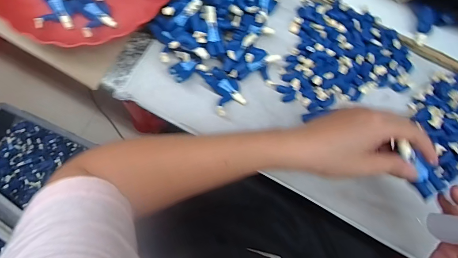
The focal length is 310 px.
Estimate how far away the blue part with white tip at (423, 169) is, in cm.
26.9
